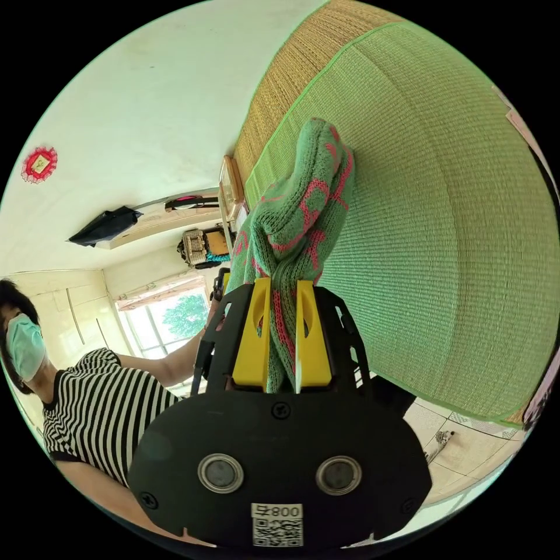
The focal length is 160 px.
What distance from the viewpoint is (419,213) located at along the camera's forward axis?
187 mm

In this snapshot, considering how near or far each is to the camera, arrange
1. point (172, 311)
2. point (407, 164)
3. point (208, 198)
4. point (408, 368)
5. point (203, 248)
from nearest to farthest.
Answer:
1. point (407, 164)
2. point (408, 368)
3. point (208, 198)
4. point (203, 248)
5. point (172, 311)

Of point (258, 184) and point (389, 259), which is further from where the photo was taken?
point (258, 184)

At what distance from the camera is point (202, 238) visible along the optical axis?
103.41 inches

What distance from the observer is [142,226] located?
5.642 ft

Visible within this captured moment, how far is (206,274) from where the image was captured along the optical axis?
3500 millimetres

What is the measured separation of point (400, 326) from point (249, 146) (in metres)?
0.963

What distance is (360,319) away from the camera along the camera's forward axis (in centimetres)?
36.4

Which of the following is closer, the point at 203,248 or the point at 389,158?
the point at 389,158

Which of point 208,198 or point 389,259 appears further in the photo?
point 208,198

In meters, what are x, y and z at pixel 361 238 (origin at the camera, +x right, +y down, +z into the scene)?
(0.161, -0.094, 0.306)

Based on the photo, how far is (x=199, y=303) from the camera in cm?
366.9

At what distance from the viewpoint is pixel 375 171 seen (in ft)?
0.752

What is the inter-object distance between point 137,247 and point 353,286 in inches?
144.36

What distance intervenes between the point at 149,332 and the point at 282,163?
15.383ft

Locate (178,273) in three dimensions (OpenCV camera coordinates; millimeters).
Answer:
(-2334, -233, 3222)

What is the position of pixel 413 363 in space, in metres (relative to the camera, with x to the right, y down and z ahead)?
(0.258, 0.156, 0.238)

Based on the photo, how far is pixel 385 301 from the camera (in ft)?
0.946

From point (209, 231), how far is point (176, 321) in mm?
2357

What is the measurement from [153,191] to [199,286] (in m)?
2.756

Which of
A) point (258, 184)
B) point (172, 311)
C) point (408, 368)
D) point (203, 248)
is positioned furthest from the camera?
point (172, 311)

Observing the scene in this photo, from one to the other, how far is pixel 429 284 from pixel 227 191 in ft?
4.368

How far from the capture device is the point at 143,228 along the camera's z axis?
187.7 centimetres
